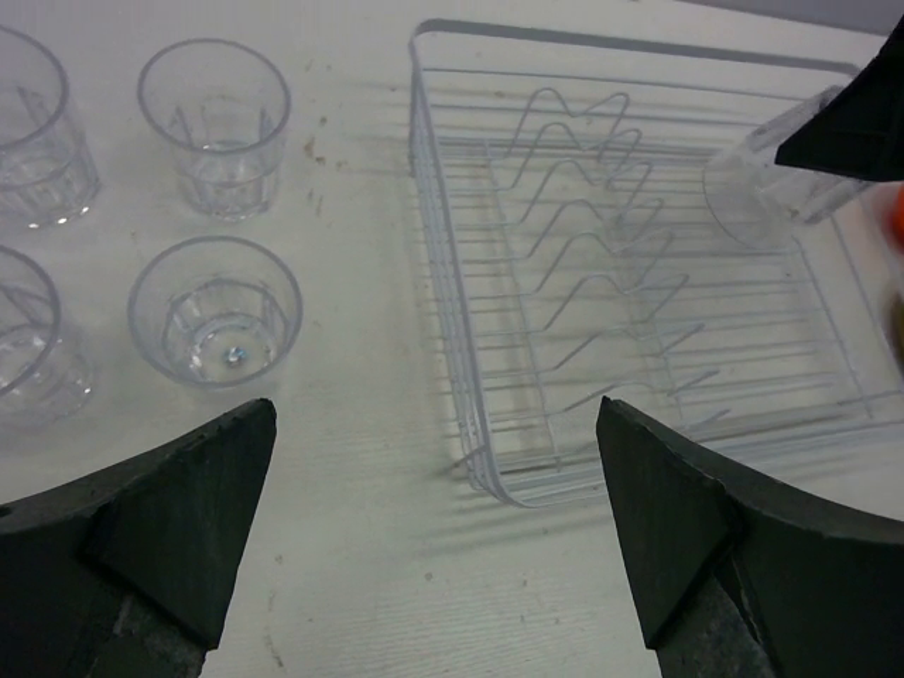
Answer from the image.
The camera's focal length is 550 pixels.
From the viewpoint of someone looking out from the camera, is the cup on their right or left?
left
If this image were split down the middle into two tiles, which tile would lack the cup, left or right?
right
